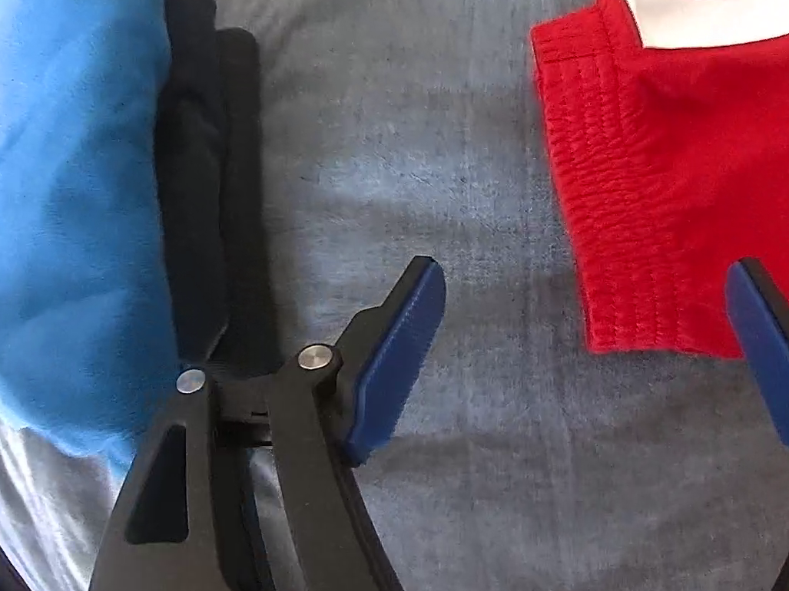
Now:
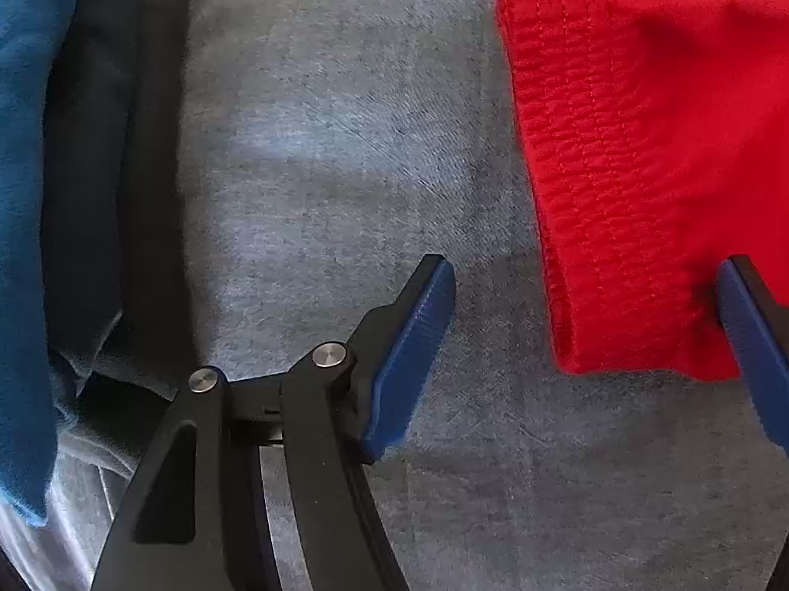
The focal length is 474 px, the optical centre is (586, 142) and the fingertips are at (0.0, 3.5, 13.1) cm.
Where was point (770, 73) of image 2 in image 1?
[757, 111]
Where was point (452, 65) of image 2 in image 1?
[501, 127]
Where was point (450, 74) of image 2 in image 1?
[501, 134]
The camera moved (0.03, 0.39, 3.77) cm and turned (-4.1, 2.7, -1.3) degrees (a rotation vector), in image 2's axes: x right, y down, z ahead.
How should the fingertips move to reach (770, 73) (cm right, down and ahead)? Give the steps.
Match in image 1: (757, 111)
Lens distortion: too large to triangulate
Depth ~ 13.9 cm
Right of the camera ~ 5.8 cm
Down from the camera ~ -2.2 cm
From the fingertips = (right, down, depth) - fingertips = (5.8, -2.2, 13.9) - (0.0, 3.5, 13.1) = (5.8, -5.7, 0.8) cm
Is that point where the fingertips would close? no
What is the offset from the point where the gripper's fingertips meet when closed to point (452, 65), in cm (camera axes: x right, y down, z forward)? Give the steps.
Match in image 1: (501, 127)
Lens distortion: too large to triangulate
Depth ~ 14.0 cm
Right of the camera ~ -4.1 cm
Down from the camera ~ -2.4 cm
From the fingertips = (right, down, depth) - fingertips = (-4.1, -2.4, 14.0) - (0.0, 3.5, 13.1) = (-4.1, -5.9, 0.9) cm
Is that point where the fingertips would close? no
